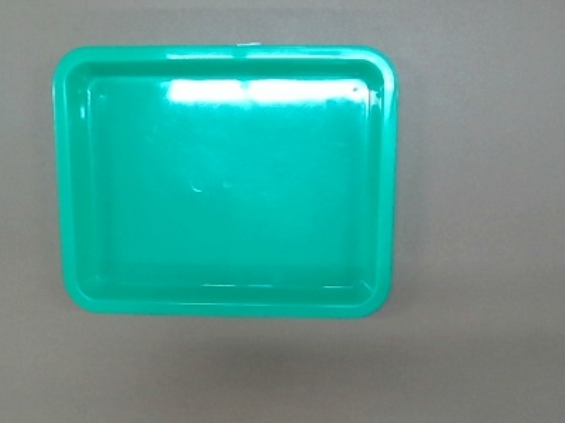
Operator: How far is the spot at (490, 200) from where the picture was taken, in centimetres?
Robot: 55.8cm.
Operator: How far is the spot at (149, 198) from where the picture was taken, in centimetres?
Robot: 56.9cm.
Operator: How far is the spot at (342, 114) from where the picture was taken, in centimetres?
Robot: 55.5cm.
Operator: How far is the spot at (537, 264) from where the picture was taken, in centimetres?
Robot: 56.3cm.
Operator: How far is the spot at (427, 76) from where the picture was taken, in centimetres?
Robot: 54.9cm.
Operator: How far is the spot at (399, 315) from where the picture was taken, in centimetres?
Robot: 57.3cm.
